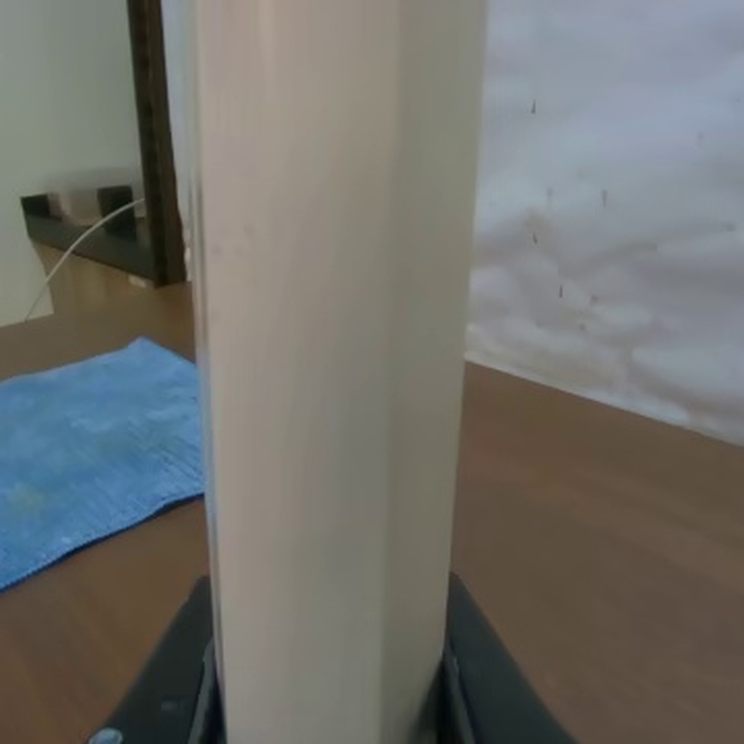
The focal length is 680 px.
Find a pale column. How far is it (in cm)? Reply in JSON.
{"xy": [337, 79], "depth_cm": 5.4}
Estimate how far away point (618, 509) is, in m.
0.39
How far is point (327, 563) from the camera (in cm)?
6.5
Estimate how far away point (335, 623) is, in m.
0.07
